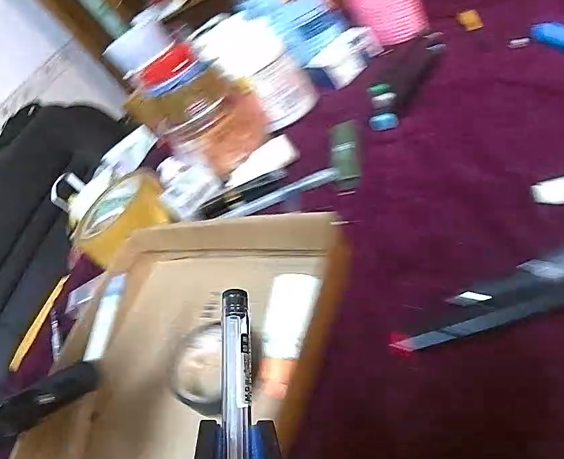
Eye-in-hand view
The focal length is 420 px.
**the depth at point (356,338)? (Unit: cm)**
22.7 cm from the camera.

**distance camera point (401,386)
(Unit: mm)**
Estimated at 195 mm.

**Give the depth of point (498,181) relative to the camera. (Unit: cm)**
The camera is 25.6 cm from point (498,181).

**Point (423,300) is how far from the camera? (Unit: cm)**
It's 22.4 cm away.

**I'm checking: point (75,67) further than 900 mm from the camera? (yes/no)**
yes

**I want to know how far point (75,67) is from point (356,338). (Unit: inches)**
My estimate is 72.6 in.

